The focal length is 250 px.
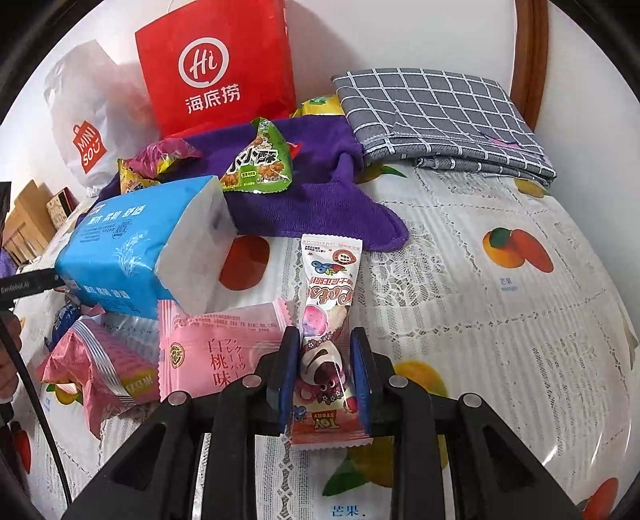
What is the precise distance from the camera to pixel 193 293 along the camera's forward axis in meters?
0.129

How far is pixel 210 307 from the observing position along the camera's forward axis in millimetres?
144

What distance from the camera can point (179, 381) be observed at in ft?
0.305

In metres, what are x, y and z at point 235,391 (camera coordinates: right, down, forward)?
(-0.029, 0.038, 0.069)

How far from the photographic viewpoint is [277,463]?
3.33 inches

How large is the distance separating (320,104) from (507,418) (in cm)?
40.4

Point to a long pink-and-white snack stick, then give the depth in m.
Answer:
[328,320], 0.118 m

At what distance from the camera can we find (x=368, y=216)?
0.527 ft

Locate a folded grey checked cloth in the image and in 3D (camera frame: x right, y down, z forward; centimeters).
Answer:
(436, 120), at (15.4, -21.0, 26.8)

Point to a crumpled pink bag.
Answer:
(96, 360)

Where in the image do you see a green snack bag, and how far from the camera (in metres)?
(260, 164), 0.157 metres

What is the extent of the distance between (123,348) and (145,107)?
1.443 ft

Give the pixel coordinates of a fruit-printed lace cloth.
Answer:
(500, 320)

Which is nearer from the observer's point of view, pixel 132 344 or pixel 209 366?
pixel 209 366

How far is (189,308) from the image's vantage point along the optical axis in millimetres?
125

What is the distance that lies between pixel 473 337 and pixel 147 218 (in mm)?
200

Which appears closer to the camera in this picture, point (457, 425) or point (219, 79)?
point (457, 425)

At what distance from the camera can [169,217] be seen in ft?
0.375

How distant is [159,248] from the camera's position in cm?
10.3

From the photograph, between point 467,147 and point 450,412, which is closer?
point 450,412

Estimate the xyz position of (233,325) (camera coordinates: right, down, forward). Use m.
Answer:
(-0.049, 0.028, 0.122)

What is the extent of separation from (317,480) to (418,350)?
0.268 feet

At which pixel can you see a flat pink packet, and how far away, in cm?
[216,348], 11.0 cm
